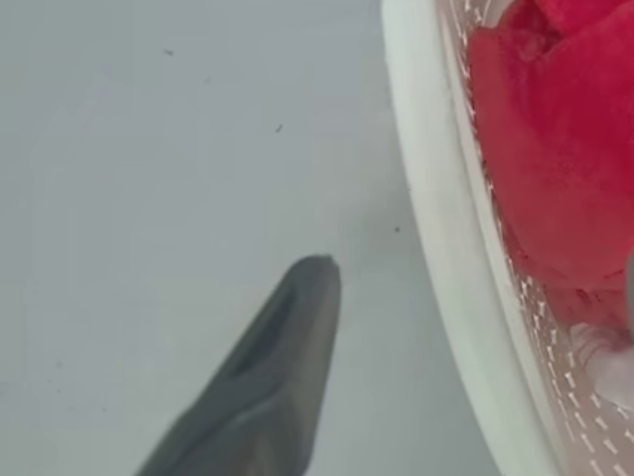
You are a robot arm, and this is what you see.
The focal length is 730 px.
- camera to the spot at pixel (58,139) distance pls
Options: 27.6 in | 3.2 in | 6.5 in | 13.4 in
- 13.4 in
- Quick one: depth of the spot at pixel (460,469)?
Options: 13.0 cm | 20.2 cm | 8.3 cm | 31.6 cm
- 31.6 cm
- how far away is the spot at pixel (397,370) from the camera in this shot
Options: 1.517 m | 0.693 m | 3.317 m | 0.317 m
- 0.317 m
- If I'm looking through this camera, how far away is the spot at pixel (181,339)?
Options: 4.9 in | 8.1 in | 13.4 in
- 13.4 in
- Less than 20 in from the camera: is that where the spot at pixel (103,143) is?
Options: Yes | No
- Yes
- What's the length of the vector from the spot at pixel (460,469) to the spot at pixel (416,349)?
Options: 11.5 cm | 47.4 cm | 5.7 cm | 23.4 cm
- 5.7 cm
